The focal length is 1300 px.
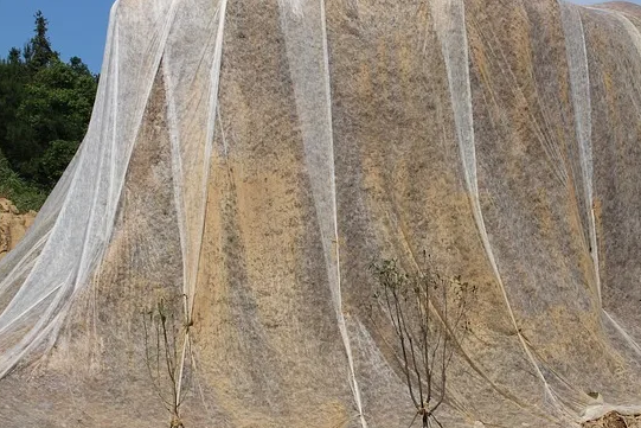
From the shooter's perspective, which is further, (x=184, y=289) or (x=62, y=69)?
(x=62, y=69)

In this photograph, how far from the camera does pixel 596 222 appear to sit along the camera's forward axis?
2170 centimetres

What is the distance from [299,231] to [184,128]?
2422mm

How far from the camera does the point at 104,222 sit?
769 inches

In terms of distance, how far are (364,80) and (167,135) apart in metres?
3.21

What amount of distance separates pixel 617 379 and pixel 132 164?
26.4 feet

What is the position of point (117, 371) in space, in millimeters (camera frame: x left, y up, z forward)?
(2762, -2155, 17981)

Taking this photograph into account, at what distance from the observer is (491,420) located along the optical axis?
715 inches

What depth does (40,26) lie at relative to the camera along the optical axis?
57786mm

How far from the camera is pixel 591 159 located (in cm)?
2206

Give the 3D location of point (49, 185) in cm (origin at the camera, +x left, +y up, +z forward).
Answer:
(897, 93, 4392)

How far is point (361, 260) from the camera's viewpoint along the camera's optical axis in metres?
19.6

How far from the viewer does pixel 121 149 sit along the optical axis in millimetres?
20059

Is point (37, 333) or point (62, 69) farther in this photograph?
point (62, 69)

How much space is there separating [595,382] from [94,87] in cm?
2895

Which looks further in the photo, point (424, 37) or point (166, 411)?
point (424, 37)

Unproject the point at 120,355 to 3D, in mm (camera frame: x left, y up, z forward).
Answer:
(2756, -1947, 18158)

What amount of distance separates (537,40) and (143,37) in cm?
662

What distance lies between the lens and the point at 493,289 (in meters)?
19.9

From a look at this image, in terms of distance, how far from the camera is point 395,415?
58.7 ft

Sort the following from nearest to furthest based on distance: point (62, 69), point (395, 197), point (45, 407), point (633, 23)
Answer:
1. point (45, 407)
2. point (395, 197)
3. point (633, 23)
4. point (62, 69)

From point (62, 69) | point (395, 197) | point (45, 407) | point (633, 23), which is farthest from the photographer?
point (62, 69)

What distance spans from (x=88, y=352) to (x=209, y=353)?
1.66 m
